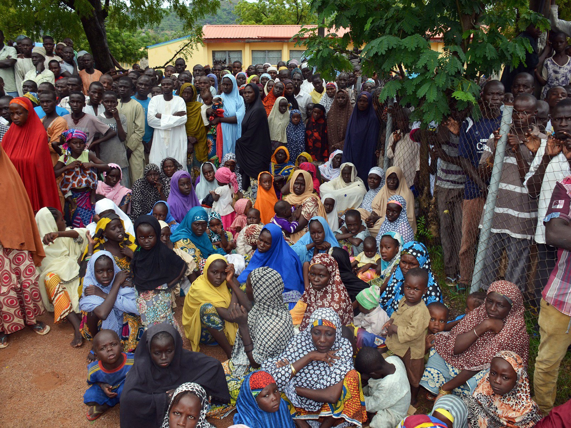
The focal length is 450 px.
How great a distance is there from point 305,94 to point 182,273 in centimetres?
618

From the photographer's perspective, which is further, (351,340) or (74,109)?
(74,109)

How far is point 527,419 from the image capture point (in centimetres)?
315

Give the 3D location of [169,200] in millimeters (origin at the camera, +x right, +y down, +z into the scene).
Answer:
(-1701, -199, 6605)

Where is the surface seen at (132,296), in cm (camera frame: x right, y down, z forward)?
(-154, 83, 452)

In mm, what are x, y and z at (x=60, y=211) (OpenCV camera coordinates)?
(-2880, -37, 5754)

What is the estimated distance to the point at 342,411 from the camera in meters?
3.53

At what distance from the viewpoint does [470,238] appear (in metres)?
5.22

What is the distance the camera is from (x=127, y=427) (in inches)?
135

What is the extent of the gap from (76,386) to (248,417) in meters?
1.77

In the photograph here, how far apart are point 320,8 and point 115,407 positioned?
4.91m

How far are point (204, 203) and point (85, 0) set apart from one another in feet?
25.0

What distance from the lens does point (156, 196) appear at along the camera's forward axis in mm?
6805

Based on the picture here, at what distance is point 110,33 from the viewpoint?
28391 mm

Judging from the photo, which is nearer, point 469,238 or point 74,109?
point 469,238

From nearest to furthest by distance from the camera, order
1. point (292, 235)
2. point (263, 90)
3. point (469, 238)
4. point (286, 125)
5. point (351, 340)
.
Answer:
point (351, 340), point (469, 238), point (292, 235), point (286, 125), point (263, 90)

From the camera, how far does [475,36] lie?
16.0 feet

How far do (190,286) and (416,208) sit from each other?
11.5ft

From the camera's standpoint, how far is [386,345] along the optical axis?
4230 mm

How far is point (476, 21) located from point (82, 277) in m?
5.28

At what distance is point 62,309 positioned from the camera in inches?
195

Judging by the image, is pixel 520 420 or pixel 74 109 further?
pixel 74 109

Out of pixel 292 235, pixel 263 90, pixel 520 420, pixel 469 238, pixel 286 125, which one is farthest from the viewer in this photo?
pixel 263 90
